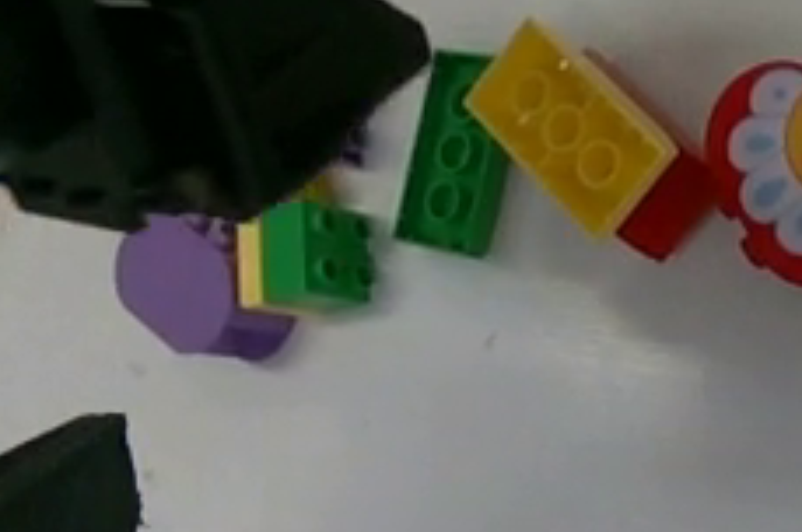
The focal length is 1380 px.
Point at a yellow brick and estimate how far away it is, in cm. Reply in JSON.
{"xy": [548, 103], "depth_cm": 37.6}
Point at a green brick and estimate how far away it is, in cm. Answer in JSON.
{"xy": [313, 243], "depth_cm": 44.1}
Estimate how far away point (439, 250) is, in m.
0.430
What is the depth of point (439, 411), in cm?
43.6
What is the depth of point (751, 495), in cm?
37.4
